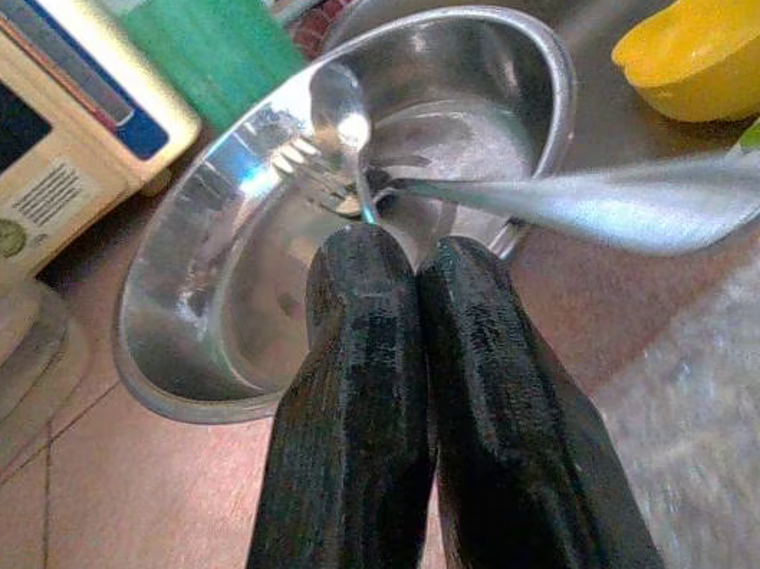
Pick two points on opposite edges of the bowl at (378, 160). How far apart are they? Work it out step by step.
Real span ≈ 15.7 cm
Opposite edges: (124, 379), (539, 22)
Span in pixels = √((539 − 124)² + (379 − 22)²) = 547 px
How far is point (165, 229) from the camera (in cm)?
22.3
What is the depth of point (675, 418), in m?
0.101
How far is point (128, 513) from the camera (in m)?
0.176
